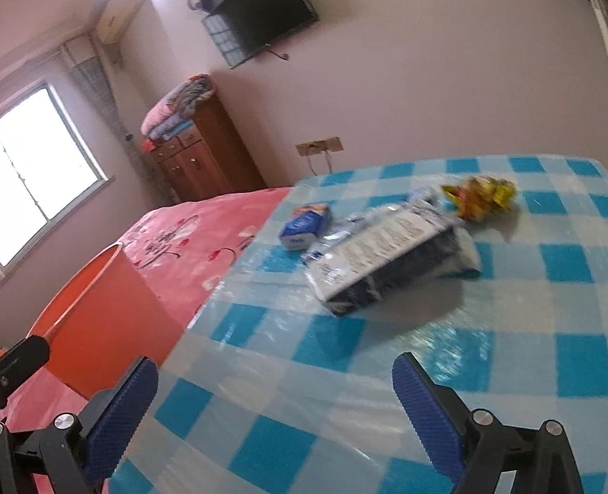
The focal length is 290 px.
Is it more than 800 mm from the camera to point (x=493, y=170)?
No.
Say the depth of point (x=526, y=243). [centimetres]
Measured from the camera, point (x=526, y=243) is 24.3 cm away.
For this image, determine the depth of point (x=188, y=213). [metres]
The distance between the lens and point (x=188, y=213) is 1.152 m.
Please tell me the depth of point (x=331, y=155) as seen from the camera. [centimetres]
In camera coordinates, point (x=331, y=155) has a depth of 180.6 cm.
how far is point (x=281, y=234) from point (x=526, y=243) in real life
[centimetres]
The distance of point (x=526, y=243) from point (x=281, y=234) is about 30.3 cm.
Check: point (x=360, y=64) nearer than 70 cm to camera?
No.
